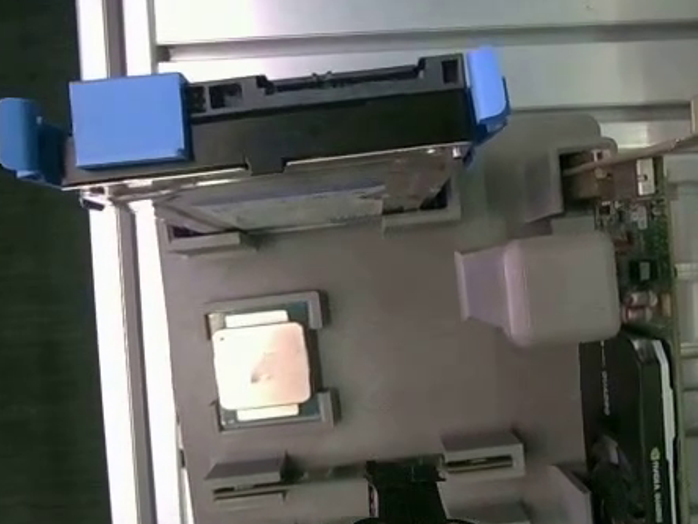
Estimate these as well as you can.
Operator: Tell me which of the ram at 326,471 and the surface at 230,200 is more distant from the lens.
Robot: The ram at 326,471.
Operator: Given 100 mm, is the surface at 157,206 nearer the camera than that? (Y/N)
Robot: N.
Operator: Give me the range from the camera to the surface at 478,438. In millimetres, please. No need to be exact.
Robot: ~288 mm.
